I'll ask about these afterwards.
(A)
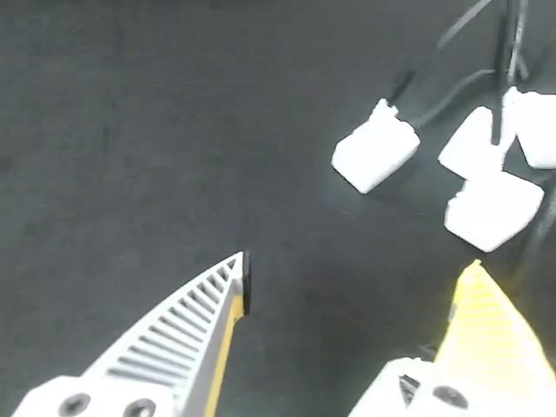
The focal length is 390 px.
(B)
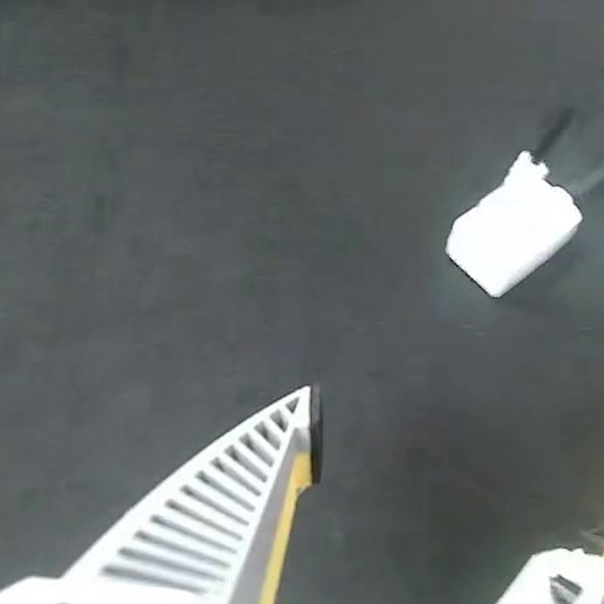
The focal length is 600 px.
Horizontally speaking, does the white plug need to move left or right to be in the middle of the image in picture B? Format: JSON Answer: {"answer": "left"}
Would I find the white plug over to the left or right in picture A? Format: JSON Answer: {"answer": "right"}
